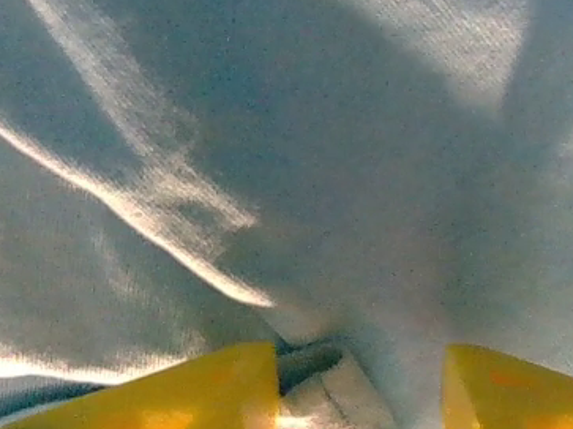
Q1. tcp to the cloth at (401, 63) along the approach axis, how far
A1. 1.7 centimetres

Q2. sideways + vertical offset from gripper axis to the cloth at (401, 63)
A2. 0.6 centimetres right; 4.4 centimetres up

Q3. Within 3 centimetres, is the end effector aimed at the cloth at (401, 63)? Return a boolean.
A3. false

